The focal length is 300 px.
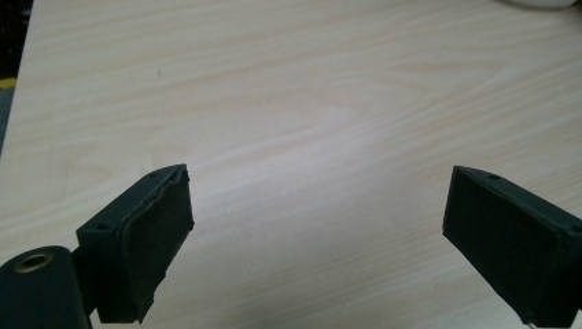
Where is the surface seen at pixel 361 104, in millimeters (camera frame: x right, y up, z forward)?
(42, 34, 173)

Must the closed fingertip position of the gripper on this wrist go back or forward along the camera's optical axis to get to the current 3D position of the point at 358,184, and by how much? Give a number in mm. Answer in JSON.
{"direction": "forward", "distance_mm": 37}

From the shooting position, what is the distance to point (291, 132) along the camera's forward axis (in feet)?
0.54

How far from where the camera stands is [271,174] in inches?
6.01

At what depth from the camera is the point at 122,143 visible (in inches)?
6.46

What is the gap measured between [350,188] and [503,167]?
8.0 cm

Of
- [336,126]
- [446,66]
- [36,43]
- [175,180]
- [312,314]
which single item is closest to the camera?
[175,180]

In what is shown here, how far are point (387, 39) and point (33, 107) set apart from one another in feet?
0.75

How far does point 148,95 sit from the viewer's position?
0.596 feet

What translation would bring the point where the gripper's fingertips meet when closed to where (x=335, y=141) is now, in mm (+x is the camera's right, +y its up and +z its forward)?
(14, 19, 49)

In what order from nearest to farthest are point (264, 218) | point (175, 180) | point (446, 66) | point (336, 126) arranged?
point (175, 180)
point (264, 218)
point (336, 126)
point (446, 66)

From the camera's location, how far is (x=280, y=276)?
0.421 feet

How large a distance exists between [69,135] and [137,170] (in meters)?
0.05

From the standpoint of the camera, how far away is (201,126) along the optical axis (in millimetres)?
169

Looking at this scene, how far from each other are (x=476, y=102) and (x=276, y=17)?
146mm

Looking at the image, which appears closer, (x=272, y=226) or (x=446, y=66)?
(x=272, y=226)

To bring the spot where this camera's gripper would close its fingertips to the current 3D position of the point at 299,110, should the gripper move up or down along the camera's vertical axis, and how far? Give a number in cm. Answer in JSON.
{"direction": "up", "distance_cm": 3.8}

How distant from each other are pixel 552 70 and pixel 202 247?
0.23 meters

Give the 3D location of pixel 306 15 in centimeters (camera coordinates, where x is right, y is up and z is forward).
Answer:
(1.3, 10.9, 21.8)

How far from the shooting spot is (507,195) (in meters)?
0.07

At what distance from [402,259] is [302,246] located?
0.146 ft

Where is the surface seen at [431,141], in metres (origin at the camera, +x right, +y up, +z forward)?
(0.077, 0.012, 0.160)

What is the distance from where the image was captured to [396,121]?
166 millimetres

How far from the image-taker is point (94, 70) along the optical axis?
194 mm

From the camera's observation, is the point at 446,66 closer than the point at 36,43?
Yes

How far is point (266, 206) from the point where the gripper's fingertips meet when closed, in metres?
0.04

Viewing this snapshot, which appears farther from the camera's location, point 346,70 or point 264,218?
point 346,70
